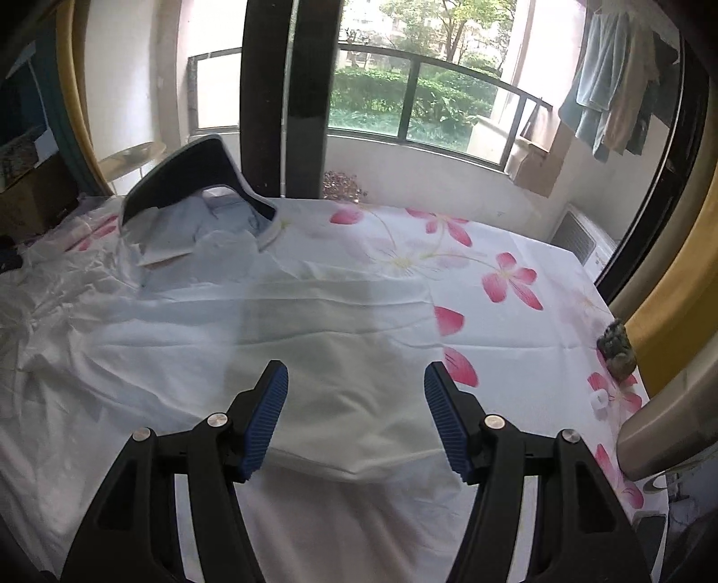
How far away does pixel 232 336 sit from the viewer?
0.646 feet

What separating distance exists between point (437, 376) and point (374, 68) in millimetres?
1791

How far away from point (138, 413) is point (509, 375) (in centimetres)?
29.0

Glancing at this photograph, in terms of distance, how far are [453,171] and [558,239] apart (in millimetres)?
918

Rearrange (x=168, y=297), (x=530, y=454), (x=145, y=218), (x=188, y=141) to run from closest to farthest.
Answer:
(x=530, y=454), (x=168, y=297), (x=145, y=218), (x=188, y=141)

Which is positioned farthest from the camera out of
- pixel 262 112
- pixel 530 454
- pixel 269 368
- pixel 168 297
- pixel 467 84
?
pixel 467 84

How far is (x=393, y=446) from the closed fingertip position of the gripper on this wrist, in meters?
0.06

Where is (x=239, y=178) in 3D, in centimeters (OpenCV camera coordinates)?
(-12.6, -13.1, 26.3)

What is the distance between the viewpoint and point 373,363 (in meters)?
0.20

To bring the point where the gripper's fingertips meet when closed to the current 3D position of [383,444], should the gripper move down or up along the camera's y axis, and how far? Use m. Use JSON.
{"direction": "down", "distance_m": 0.053}

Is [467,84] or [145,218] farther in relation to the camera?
[467,84]

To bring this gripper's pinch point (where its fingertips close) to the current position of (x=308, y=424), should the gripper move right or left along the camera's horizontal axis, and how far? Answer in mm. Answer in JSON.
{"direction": "left", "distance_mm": 30}

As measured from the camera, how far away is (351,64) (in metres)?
1.20

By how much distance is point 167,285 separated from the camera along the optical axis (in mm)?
223

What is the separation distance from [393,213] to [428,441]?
11.51 inches

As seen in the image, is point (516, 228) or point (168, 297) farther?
point (516, 228)

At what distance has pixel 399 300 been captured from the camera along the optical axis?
0.24 metres

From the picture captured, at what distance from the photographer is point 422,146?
1.52m

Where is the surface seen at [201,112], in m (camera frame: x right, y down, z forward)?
(-1.073, -1.299, 1.378)

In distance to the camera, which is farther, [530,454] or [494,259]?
[494,259]

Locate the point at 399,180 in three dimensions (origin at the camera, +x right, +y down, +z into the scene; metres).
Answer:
(0.282, -0.750, 1.633)

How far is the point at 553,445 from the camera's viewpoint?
6.3cm

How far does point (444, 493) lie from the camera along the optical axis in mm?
131

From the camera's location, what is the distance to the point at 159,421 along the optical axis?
0.464 ft

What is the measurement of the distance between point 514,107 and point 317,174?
1.75m

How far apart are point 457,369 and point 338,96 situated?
5.784 feet

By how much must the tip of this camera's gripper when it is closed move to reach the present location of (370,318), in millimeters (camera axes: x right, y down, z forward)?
(12, -21, 97)
